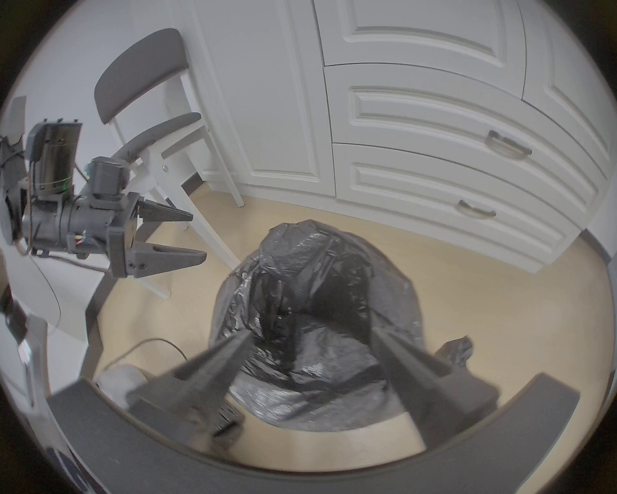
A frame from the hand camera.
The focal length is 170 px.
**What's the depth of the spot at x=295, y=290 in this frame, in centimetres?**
22.9 cm

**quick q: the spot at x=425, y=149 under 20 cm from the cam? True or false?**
False

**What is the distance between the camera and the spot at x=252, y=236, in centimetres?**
60.2 cm

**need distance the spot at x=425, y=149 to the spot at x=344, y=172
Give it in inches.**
8.5 in

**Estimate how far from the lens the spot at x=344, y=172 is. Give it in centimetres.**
43.5 cm

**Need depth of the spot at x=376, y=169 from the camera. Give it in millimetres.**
385 mm

